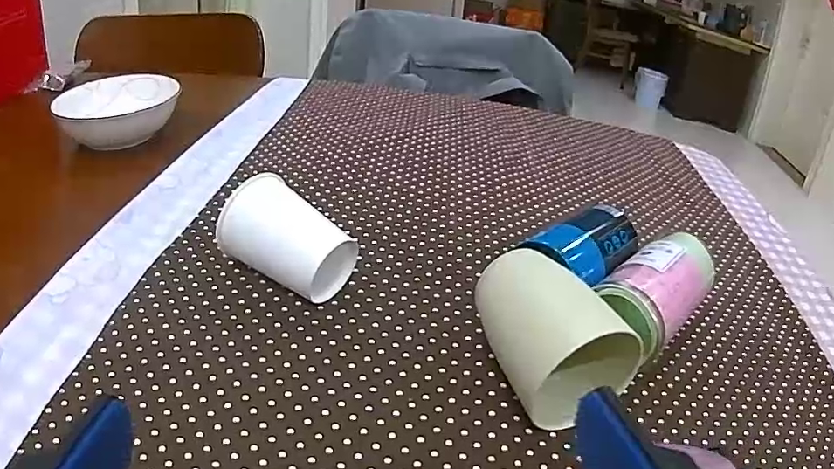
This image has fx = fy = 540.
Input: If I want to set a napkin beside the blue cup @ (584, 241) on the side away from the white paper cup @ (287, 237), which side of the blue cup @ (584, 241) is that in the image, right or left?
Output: right
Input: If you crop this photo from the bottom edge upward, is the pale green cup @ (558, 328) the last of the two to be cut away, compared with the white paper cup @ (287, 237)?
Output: no
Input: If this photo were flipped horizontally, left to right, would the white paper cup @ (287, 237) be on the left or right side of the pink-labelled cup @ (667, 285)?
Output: right
